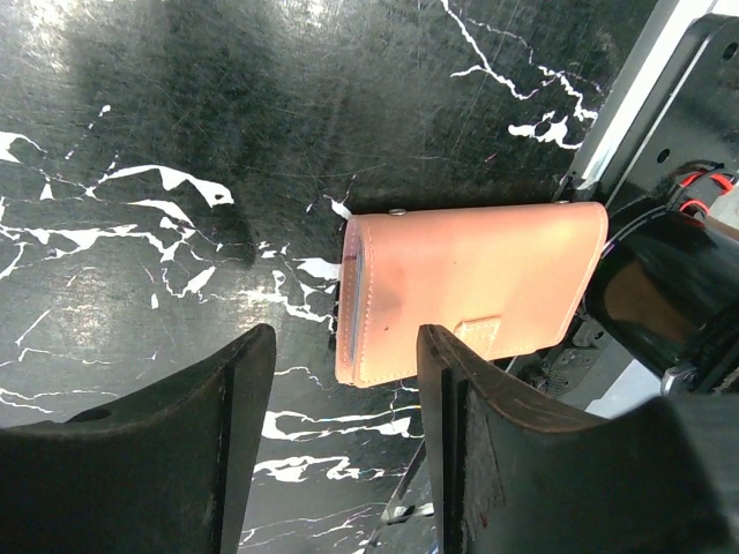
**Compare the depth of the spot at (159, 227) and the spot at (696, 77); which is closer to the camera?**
I'd say the spot at (159, 227).

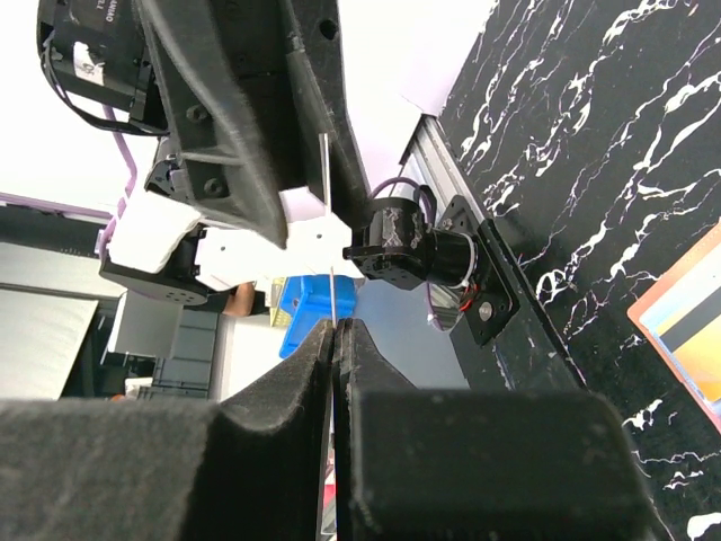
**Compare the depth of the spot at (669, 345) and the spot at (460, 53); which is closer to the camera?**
I'd say the spot at (669, 345).

